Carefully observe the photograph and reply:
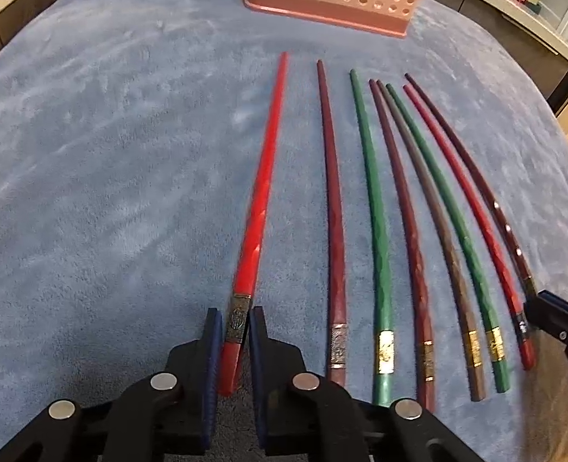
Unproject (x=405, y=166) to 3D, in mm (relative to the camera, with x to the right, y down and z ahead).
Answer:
(82, -42, 210)

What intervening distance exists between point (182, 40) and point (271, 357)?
0.788 ft

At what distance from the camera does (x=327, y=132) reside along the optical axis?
0.203m

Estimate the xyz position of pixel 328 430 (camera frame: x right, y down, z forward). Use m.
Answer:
(0.011, 0.042, 0.063)

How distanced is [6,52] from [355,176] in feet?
1.011

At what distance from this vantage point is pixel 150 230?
0.483 feet

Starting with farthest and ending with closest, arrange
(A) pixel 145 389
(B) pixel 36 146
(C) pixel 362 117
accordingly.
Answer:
(C) pixel 362 117, (B) pixel 36 146, (A) pixel 145 389

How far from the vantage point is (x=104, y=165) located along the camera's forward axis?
0.514 ft

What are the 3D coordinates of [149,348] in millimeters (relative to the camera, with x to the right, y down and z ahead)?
(-54, 49, 124)

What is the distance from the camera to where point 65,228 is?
0.446ft

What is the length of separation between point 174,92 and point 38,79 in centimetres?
11.0

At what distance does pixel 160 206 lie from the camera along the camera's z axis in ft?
0.506

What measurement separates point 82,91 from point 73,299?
0.143m

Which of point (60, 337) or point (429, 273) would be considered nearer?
point (60, 337)

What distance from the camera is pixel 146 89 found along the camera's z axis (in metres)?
0.189

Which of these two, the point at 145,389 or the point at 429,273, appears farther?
the point at 429,273

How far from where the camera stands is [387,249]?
172mm

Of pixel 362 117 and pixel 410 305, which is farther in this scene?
pixel 362 117

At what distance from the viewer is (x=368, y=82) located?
248 millimetres

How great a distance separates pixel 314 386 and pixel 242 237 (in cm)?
9.2

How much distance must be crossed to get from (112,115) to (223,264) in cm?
11.6

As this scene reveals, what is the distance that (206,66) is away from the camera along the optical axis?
21.2 centimetres

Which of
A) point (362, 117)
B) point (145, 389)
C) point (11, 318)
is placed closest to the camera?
point (145, 389)
